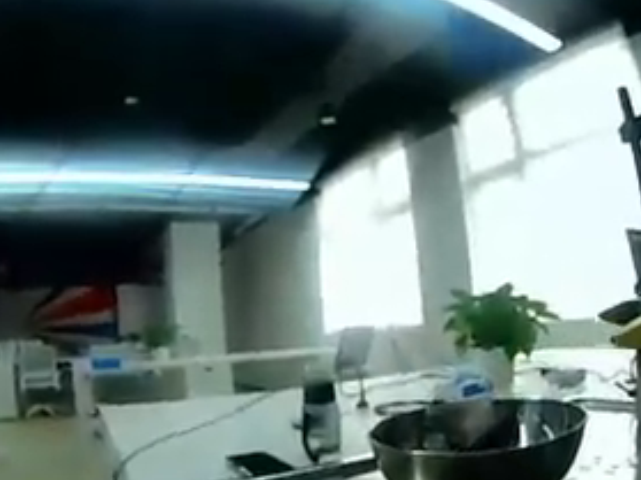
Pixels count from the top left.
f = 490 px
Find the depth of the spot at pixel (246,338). 18.9 ft
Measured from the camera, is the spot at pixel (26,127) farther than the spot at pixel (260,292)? no
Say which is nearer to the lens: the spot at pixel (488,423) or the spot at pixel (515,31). the spot at pixel (488,423)
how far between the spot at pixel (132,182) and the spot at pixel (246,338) 7.9 ft
